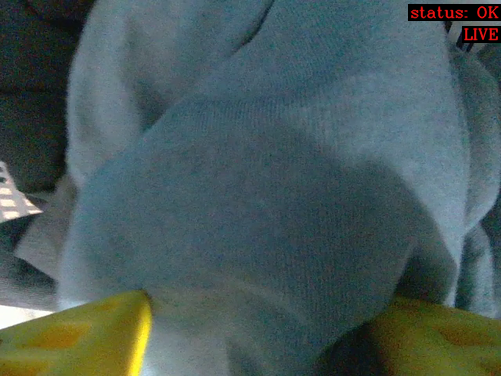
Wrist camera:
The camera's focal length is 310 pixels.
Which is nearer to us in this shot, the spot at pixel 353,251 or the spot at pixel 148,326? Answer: spot at pixel 353,251
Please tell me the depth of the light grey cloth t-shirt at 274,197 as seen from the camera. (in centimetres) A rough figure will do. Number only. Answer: 7
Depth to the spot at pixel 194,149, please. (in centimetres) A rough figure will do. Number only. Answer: 8
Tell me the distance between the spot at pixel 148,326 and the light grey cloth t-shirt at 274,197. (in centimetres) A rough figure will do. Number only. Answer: 5
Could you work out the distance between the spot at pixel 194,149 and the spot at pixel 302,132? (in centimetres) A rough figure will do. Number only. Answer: 3
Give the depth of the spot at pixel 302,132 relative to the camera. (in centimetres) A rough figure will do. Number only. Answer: 7
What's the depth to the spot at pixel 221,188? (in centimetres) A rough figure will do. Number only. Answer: 8
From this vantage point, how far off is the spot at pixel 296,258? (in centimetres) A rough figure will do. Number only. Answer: 7
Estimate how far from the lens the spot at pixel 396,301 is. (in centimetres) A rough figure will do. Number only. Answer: 8
